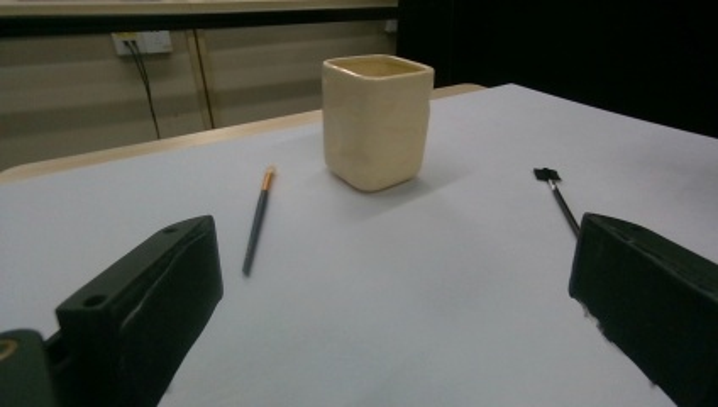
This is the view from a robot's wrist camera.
which farther the surface at <171, 245> vs the surface at <19, 211>: surface at <19, 211>
the surface at <476, 194> depth (m): 0.362
the surface at <520, 94> camera range (m): 0.663
distance from camera to the cream square cup seen at <378, 119> (m): 0.308
the surface at <380, 161> observed depth (m): 0.331
the surface at <132, 245> distance from lens (m): 0.282
